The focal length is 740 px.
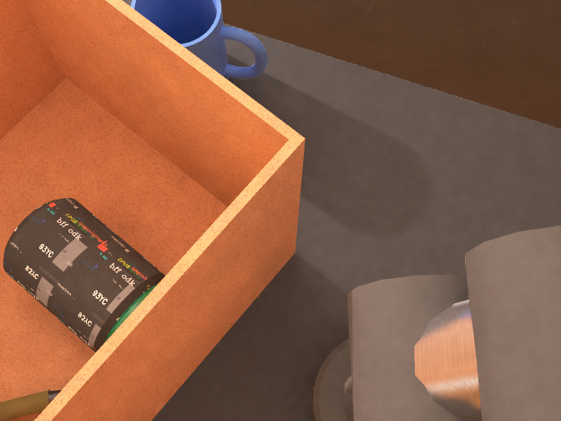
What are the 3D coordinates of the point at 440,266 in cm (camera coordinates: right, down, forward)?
(12.9, 4.5, 60.1)

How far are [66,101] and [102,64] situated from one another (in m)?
0.123

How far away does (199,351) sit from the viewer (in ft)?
1.764

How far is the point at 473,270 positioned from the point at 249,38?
12.63 inches

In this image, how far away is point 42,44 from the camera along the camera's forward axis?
595 millimetres

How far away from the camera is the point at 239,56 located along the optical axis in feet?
2.177

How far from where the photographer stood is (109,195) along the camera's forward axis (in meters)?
0.616

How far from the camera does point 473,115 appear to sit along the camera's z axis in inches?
25.43

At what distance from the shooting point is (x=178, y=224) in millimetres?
608

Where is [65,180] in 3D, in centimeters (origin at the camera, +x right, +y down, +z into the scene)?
(-17.9, -2.5, 62.0)

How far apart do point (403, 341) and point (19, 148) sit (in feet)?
1.344

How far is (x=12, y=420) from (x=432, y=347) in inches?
14.12

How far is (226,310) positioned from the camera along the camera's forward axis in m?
0.524

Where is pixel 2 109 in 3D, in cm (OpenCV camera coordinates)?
(-22.6, -8.2, 60.7)

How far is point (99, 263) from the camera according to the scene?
522 millimetres

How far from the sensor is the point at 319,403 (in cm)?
53.1
